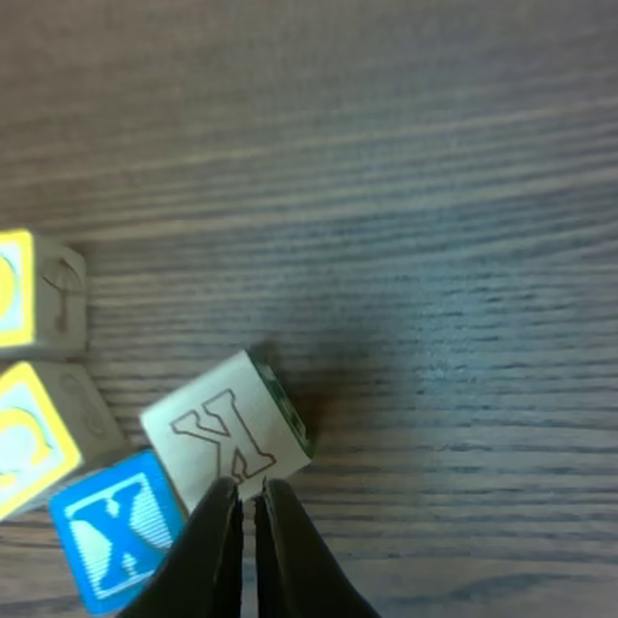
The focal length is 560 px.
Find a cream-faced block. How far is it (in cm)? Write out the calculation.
Location: (7, 294)
Opposite edges: (8, 232), (8, 356)
Size in pixels = 356 − 232 = 124 px
Physical size ≈ 3.2 cm
Distance = focal length × physical size / size in pixels = 560 × 3.2 / 124 = 14.5 cm
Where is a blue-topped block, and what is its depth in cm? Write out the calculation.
Location: (115, 512)
Opposite edges: (68, 559), (177, 509)
Size in pixels = √((177 − 68)² + (559 − 509)²) = 120 px
Physical size ≈ 2.9 cm
Distance = focal length × physical size / size in pixels = 560 × 2.9 / 120 = 13.5 cm
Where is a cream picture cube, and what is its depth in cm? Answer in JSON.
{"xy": [31, 431], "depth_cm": 13.4}
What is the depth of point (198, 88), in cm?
17.1
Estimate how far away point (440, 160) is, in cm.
15.4
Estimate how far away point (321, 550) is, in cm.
6.8
